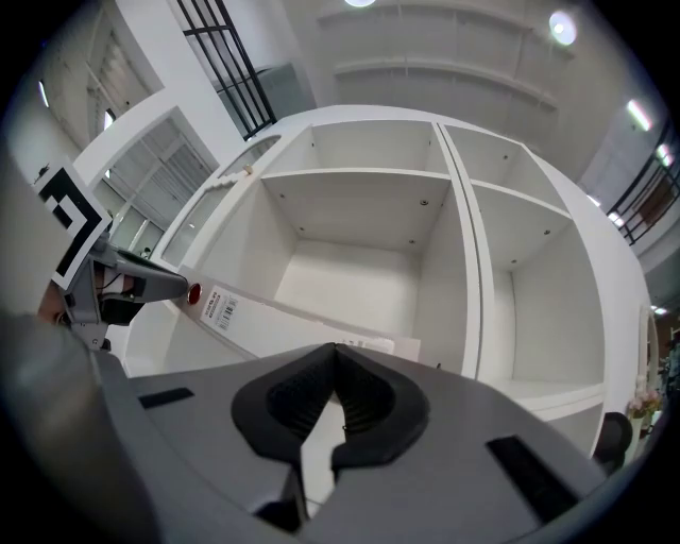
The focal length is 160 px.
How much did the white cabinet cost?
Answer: I can't tell what the cabinet cost from this photo.
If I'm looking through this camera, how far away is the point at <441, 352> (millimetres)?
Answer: 165 mm, roughly.
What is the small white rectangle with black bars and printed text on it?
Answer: A barcode label
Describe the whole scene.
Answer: A wide-angle camera looks past a dark gripper toward a white shelving unit with empty compartments. Another gripper arm with a black-and-white square marker is on the left, next to a long pale item. Ceiling lights and black railings can be seen in the surrounding indoor space.
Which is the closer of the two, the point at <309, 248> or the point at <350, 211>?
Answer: The point at <350, 211> is nearer.
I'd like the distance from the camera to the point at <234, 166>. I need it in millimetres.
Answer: Its depth is about 444 mm.
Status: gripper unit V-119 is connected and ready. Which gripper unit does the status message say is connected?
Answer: The connected gripper unit is V-119.
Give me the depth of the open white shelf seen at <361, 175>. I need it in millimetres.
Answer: Estimated at 264 mm.
